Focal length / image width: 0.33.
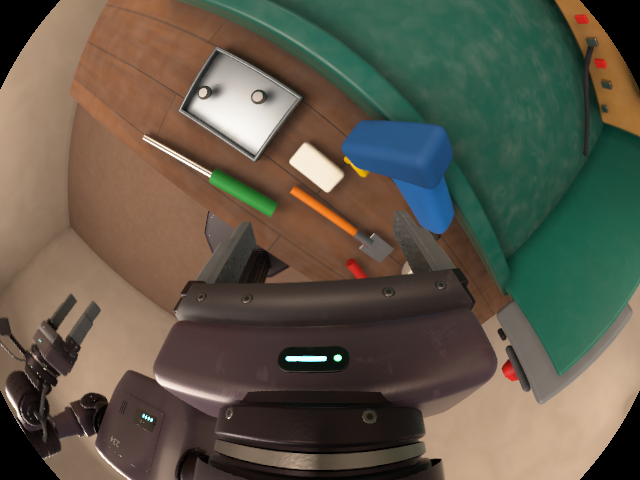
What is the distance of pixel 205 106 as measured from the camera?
0.274m

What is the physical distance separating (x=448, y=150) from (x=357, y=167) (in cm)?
12.5

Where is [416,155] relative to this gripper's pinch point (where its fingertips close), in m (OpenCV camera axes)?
(0.084, -0.065, 0.003)

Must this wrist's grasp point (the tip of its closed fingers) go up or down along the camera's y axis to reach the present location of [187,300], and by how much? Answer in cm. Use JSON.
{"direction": "down", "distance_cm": 3.5}

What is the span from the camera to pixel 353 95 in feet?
0.780

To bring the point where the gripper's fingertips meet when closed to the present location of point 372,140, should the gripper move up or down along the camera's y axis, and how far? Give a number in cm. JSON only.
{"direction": "up", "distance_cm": 9.9}

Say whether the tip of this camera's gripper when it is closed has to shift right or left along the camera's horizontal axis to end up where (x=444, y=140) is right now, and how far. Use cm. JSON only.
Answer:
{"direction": "right", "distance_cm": 11.6}

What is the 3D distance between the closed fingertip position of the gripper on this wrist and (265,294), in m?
0.097

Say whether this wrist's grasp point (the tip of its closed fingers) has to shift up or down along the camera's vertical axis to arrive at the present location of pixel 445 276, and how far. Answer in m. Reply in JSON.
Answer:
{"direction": "down", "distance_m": 0.024}

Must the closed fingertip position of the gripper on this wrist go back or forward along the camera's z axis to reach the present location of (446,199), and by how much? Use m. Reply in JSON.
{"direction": "forward", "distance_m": 0.086}

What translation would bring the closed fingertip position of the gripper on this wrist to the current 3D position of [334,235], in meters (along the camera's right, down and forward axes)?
(0.026, 0.002, 0.251)

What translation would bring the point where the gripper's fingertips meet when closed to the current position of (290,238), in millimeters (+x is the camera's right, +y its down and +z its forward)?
(-60, 7, 256)

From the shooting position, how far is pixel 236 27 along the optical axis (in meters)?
0.205

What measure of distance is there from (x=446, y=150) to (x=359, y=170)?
5.55 inches

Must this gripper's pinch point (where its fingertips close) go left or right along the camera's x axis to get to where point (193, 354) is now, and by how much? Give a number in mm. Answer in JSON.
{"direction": "left", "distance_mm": 41}

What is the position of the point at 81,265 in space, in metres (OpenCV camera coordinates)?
(-2.652, 0.283, 1.274)

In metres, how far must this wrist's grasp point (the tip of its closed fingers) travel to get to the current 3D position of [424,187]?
0.117

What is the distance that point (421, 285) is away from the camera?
7.0cm

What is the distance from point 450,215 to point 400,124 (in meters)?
0.162

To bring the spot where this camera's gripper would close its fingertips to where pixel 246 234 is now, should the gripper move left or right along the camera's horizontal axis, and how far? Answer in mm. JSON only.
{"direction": "left", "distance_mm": 56}
